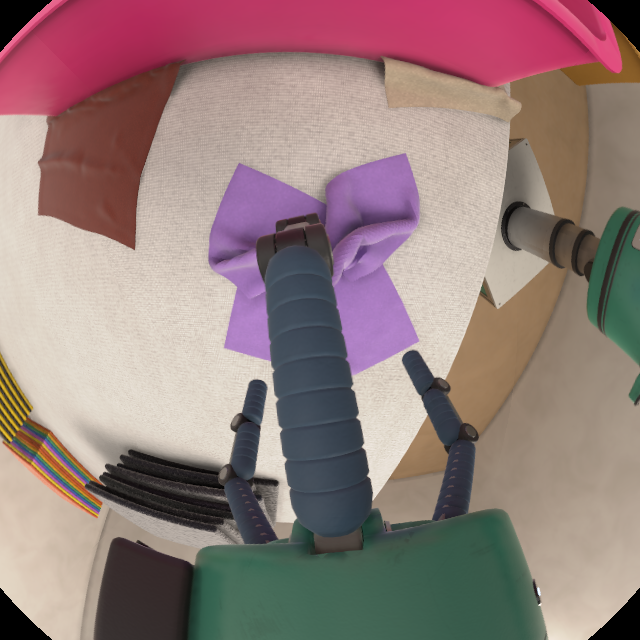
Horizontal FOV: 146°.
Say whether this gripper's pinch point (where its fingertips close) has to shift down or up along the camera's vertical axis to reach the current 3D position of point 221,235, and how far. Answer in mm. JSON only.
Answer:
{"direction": "up", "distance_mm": 117}

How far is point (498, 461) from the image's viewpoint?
1634mm

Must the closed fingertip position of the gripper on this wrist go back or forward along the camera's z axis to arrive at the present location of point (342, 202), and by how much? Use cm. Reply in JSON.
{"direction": "forward", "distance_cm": 9.0}

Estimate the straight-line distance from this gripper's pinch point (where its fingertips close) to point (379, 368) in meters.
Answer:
0.272

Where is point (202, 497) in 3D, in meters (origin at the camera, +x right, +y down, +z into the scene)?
(-0.318, 0.480, 0.509)

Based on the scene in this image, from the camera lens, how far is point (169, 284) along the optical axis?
0.323 metres

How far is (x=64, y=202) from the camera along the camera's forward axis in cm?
22.8

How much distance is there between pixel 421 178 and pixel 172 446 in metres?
0.793

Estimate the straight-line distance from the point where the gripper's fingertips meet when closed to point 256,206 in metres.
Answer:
0.199

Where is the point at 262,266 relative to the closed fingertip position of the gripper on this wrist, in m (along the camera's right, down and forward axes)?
(-0.018, -0.023, -0.117)

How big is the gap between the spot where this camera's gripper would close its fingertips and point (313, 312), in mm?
129

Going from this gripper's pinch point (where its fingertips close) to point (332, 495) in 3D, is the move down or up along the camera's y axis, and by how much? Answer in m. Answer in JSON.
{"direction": "down", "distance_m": 0.018}

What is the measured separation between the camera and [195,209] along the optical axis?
275 mm

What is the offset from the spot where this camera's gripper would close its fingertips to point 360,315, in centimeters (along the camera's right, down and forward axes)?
(5.5, -1.7, 18.8)

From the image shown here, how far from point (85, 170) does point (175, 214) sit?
7.72 inches

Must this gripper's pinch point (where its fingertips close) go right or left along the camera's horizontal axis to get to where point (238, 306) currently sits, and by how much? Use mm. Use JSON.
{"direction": "left", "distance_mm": 121}

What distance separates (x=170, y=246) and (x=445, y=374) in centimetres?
51.7

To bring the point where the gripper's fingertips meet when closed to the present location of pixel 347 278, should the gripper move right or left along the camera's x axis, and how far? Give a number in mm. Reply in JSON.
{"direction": "right", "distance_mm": 32}

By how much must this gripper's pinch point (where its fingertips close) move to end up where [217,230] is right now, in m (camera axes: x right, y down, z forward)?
(-0.134, -0.124, 0.111)

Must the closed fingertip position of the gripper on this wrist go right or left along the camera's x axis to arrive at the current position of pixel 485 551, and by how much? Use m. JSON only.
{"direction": "right", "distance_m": 0.027}
